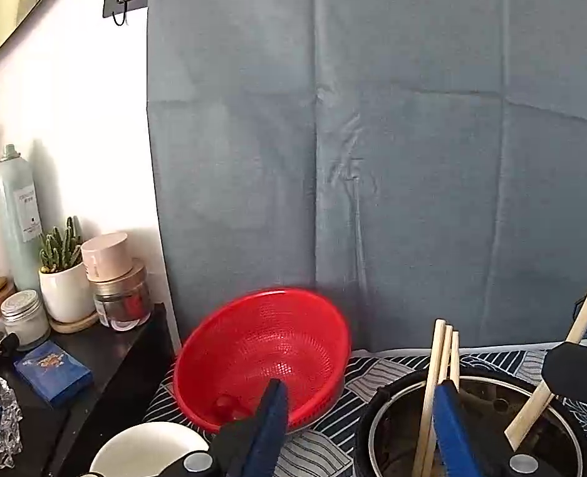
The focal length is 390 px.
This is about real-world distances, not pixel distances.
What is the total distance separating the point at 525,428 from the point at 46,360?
41.7 centimetres

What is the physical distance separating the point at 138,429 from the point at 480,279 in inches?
15.28

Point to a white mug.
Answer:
(147, 449)

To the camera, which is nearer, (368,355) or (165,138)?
(165,138)

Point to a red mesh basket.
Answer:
(266, 355)

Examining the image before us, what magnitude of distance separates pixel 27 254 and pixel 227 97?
0.998 ft

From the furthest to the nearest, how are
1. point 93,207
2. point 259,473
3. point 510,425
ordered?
point 93,207 > point 510,425 > point 259,473

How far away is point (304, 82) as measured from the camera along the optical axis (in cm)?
36.7

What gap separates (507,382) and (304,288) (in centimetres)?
28.8

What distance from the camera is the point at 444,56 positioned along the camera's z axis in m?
0.34

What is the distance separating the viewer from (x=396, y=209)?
0.40 metres

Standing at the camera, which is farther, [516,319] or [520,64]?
[516,319]

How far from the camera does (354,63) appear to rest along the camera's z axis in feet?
1.16

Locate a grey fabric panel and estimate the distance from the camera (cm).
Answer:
(454, 136), 36.4 cm

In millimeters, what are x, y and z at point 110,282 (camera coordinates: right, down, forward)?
(-200, 41, 385)

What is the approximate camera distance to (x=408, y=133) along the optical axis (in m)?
0.37

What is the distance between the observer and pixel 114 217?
0.43 meters

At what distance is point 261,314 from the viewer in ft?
1.40

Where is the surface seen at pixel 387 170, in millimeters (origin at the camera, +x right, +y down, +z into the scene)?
(94, -71, 384)

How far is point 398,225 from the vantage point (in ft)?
1.32
